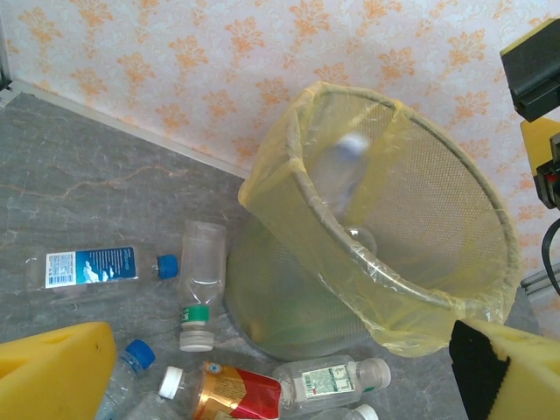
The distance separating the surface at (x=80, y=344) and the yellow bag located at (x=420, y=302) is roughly 23.2 cm.
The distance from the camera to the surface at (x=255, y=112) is 58.6 cm.
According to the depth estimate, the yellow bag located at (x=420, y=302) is 25.2 cm from the camera.
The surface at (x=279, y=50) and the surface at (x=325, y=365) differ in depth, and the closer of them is the surface at (x=325, y=365).
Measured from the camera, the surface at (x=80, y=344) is 8.2 cm away.
